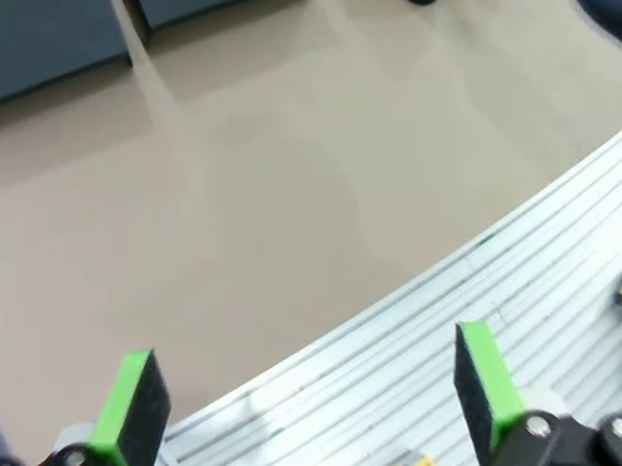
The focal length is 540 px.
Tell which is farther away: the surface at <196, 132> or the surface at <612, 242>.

surface at <612, 242>

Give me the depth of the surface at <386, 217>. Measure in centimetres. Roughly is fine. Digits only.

58

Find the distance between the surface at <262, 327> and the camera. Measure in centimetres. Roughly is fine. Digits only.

52

